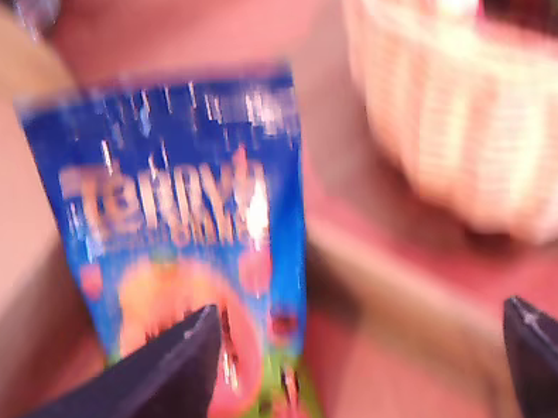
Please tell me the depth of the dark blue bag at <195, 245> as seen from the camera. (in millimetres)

About 253 millimetres.

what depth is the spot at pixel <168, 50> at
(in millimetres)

Depth: 430 millimetres.

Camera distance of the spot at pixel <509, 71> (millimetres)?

I'd estimate 202 millimetres.

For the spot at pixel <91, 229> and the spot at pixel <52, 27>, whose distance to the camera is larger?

The spot at pixel <52, 27> is further away.

